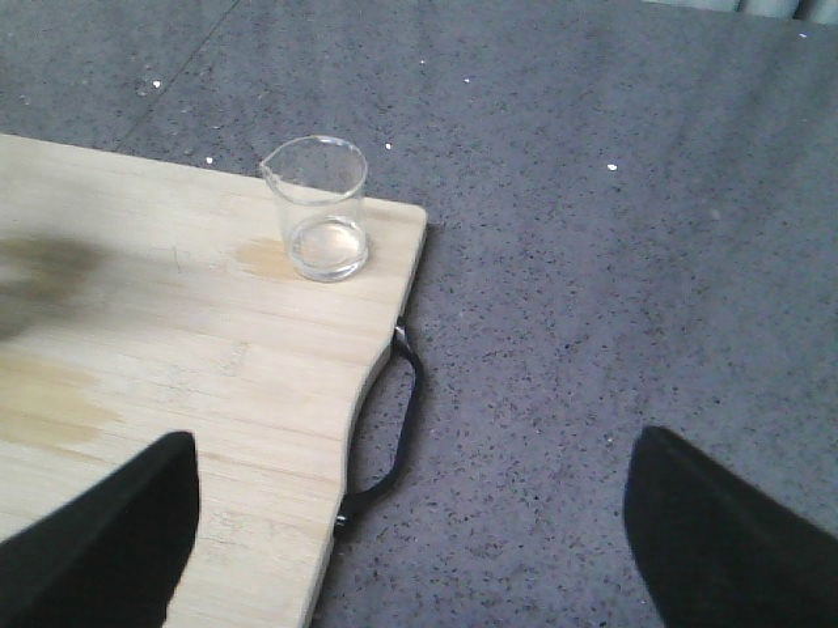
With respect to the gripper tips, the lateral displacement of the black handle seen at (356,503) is 2.7 centimetres left.
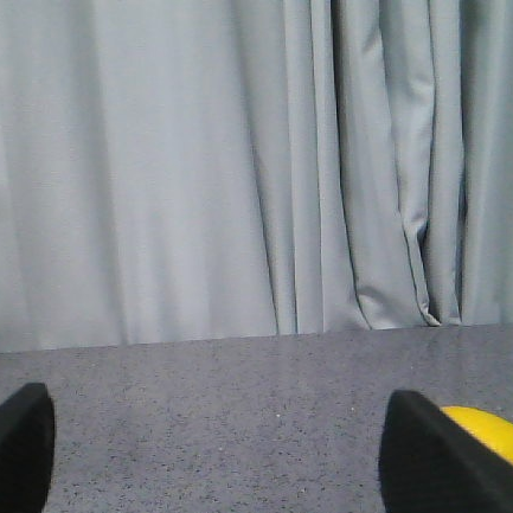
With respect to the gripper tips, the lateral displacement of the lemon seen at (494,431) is 17.4 centimetres right.
